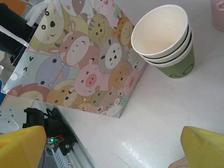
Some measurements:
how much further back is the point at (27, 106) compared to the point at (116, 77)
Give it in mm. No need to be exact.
around 422mm

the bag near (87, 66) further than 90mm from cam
yes

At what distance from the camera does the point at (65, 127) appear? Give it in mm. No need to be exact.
around 484mm

